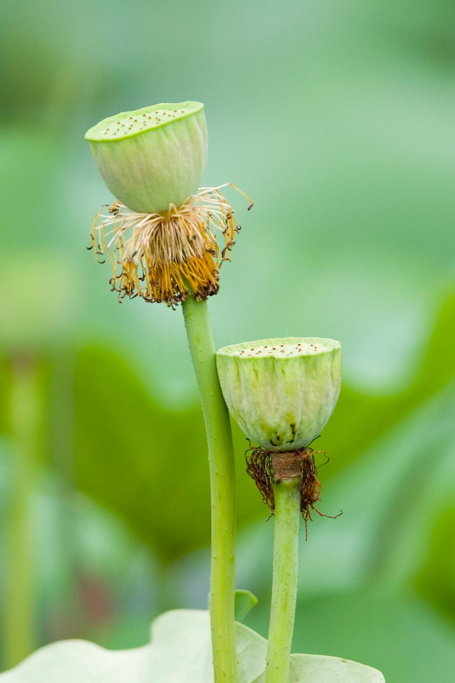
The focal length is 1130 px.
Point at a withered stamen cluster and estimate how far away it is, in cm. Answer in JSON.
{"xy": [167, 247], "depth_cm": 55.4}
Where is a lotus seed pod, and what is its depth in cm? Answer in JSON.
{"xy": [281, 388], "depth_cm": 52.6}
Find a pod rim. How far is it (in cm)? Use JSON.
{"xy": [277, 342], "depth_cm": 58.8}
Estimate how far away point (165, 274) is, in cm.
55.4
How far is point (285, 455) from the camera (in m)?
0.558
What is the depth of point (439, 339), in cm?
86.3
